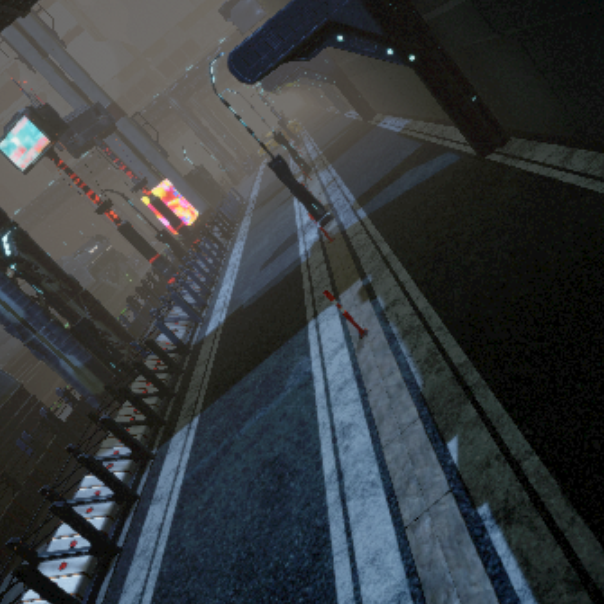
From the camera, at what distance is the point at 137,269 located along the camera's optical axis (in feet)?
192

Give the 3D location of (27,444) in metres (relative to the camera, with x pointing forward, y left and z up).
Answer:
(17.33, 7.17, -3.64)

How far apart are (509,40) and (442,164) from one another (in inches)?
205

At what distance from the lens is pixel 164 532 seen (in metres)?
9.46

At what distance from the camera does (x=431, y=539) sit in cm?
529

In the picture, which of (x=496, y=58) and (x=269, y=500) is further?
(x=496, y=58)

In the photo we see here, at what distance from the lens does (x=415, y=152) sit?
1644cm

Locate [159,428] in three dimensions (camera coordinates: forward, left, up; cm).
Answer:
(1344, 295, -260)

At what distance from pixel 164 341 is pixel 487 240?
1126 cm

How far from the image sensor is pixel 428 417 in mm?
6676

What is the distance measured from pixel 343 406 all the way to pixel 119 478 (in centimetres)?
545

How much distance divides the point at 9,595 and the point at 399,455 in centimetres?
929

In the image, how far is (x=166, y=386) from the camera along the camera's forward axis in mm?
14502

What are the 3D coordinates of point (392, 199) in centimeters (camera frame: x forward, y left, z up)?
(1438, -232, 262)

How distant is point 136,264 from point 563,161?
55.3 meters

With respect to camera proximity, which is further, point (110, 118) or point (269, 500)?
point (110, 118)

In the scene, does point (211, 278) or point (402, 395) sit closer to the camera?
point (402, 395)

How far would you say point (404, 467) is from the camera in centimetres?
627

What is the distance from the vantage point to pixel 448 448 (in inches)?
239

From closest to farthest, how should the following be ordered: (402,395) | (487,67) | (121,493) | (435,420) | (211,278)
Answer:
(435,420) < (402,395) < (487,67) < (121,493) < (211,278)

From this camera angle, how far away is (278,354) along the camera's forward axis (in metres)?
11.7

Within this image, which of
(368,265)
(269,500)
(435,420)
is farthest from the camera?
(368,265)

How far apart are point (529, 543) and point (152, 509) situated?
7.38 meters
